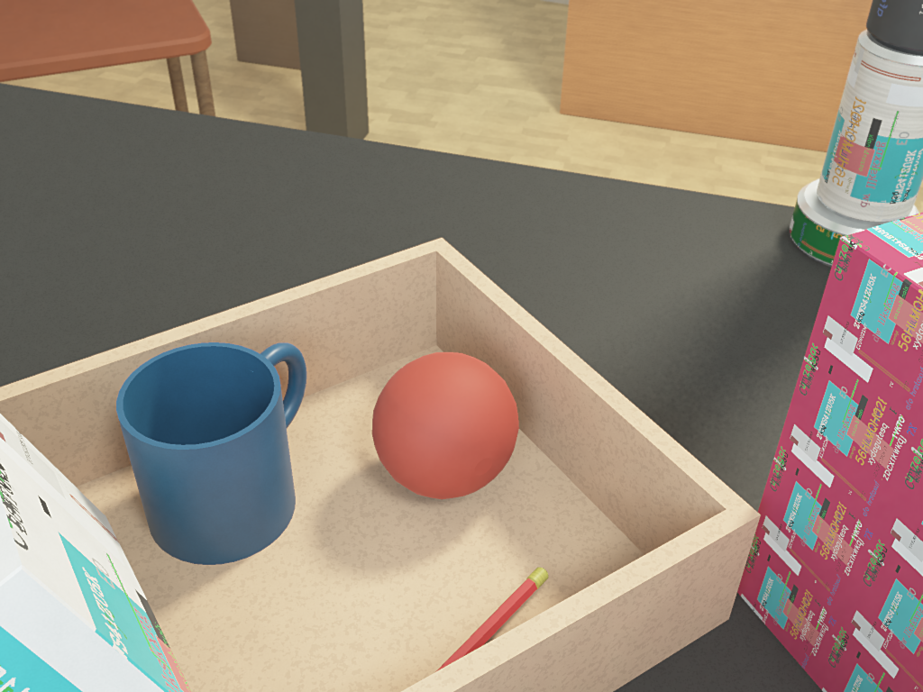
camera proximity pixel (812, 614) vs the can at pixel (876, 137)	pixel (812, 614)
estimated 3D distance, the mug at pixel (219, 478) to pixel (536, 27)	2730 mm
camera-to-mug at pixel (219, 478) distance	460 mm
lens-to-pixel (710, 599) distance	453 mm
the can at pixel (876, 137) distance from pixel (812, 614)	353 mm
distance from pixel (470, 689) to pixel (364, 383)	264 mm
